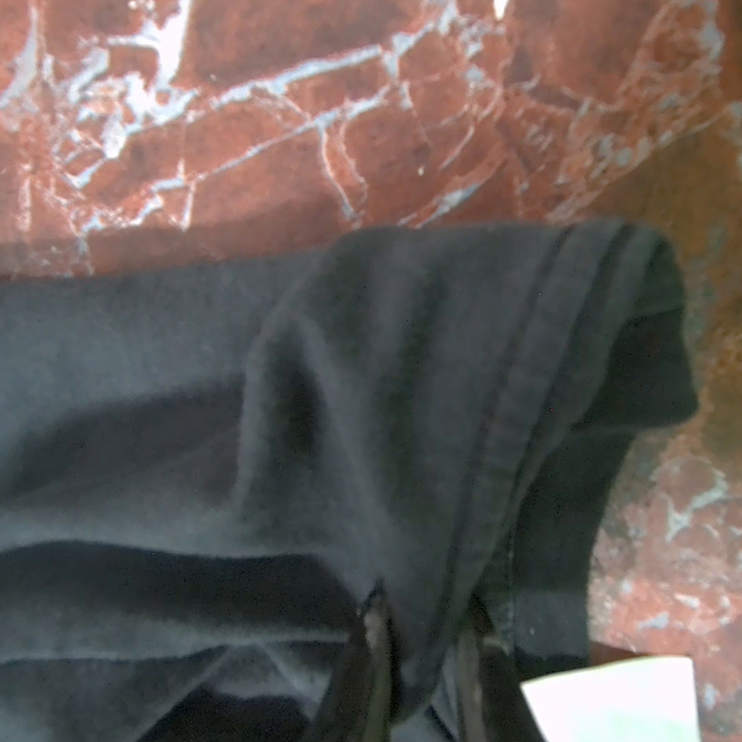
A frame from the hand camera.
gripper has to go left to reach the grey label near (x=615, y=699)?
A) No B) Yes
A) No
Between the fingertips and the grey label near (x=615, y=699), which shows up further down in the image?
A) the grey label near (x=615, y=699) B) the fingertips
A) the grey label near (x=615, y=699)
